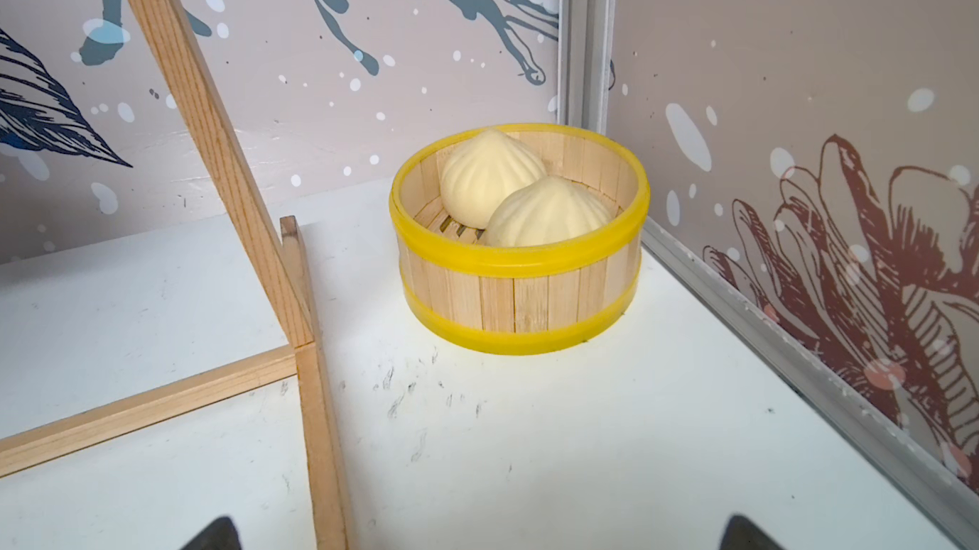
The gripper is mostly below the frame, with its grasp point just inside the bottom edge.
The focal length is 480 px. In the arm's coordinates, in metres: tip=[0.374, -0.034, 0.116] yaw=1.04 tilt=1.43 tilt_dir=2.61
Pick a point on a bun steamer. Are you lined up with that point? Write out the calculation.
Bun steamer: at (519, 238)
Spot straight below the gripper: below the picture
Gap right in the picture ≈ 0.021 m
Gap up in the picture ≈ 0.177 m
Picture right, in the arm's axes = (cos(yaw), sin(yaw)) = (cos(1.04), sin(1.04)) = (0.506, 0.862)
Picture up, in the arm's axes = (-sin(yaw), cos(yaw)) = (-0.862, 0.506)
Move = gap right × picture right + gap up × picture up = 0.021 × (0.506, 0.862) + 0.177 × (-0.862, 0.506) = (-0.142, 0.108) m
New position = tip + move = (0.374, -0.034) + (-0.142, 0.108) = (0.232, 0.074) m
Distance to move = √((-0.142)² + 0.108²) = 0.178 m
Lined up (within 0.02 m)? 0.178 ≥ 0.02, so no
